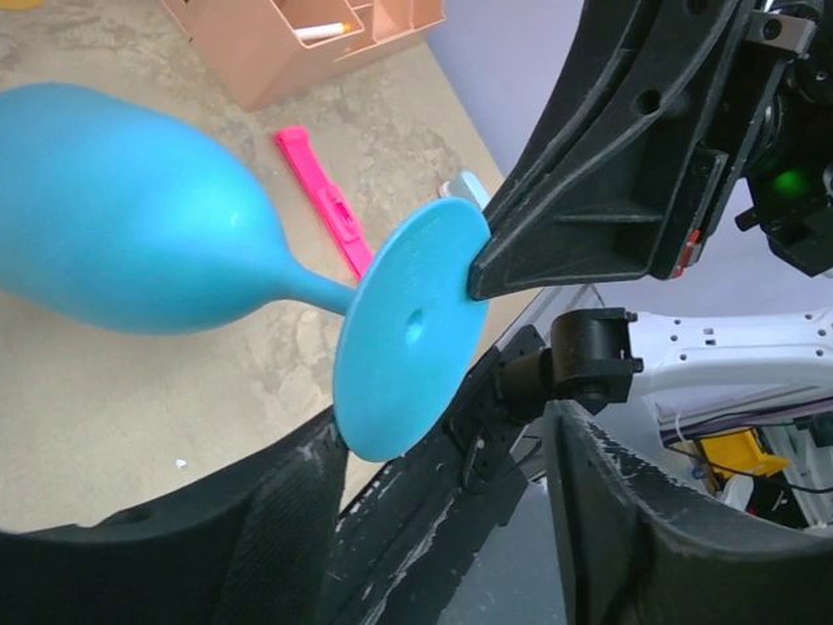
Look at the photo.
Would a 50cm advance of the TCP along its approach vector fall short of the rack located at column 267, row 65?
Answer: Nope.
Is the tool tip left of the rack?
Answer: Nope.
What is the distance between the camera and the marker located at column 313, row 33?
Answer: 42.2cm.
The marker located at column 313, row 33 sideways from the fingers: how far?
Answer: Left by 12.5cm.
